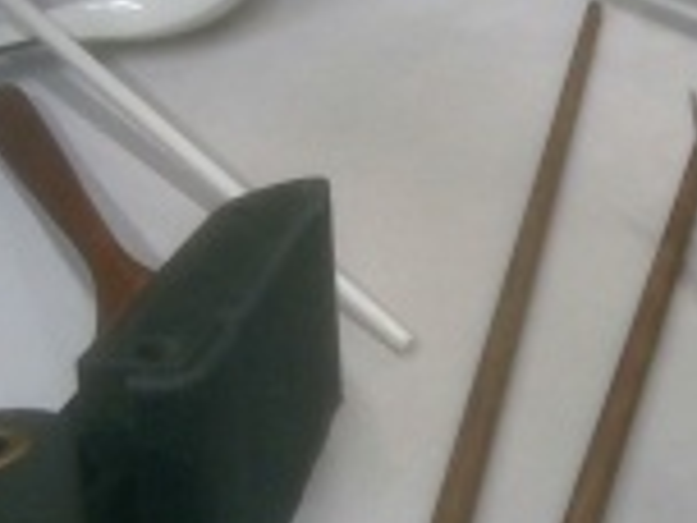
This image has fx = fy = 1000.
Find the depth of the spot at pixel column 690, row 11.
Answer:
0.266 meters
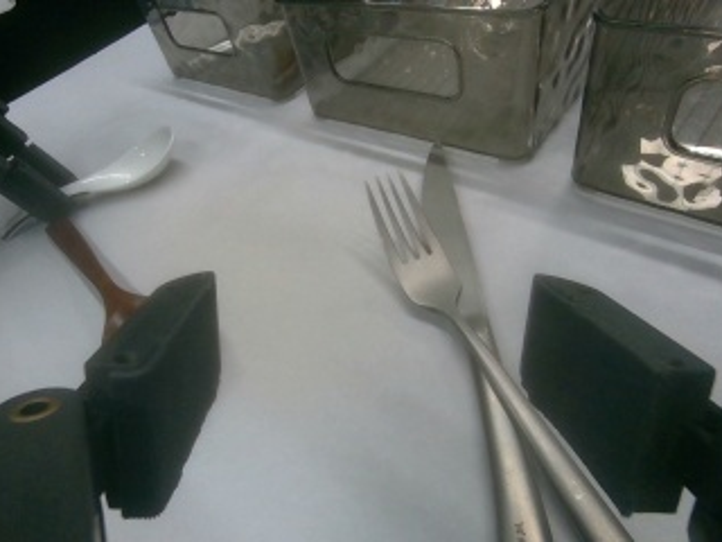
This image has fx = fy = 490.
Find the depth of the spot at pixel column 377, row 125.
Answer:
0.295 meters
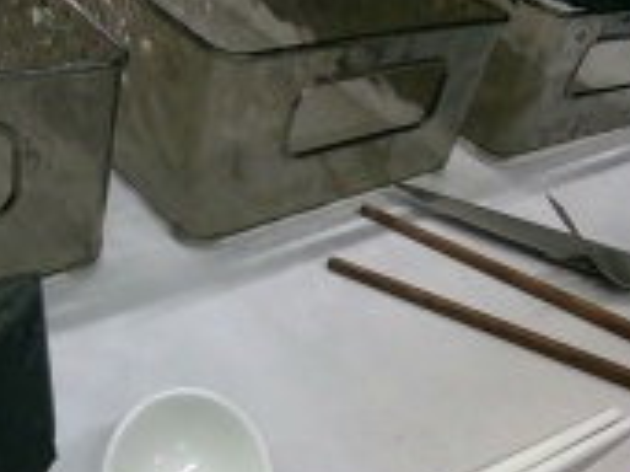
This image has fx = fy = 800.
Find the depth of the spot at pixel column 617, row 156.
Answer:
0.440 meters
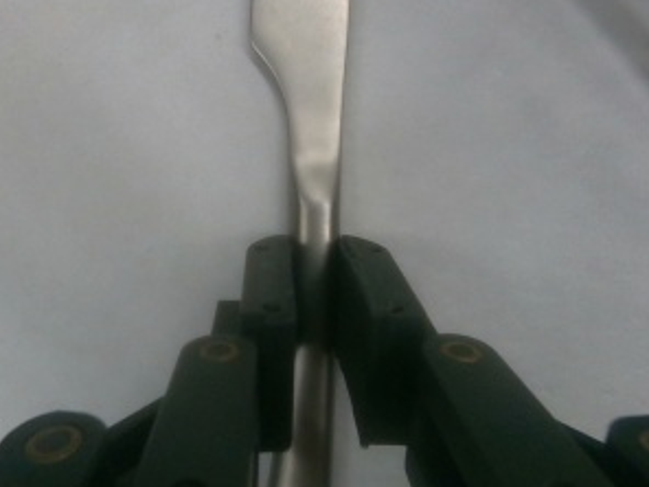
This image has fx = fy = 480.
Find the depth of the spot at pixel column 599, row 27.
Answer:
0.110 meters
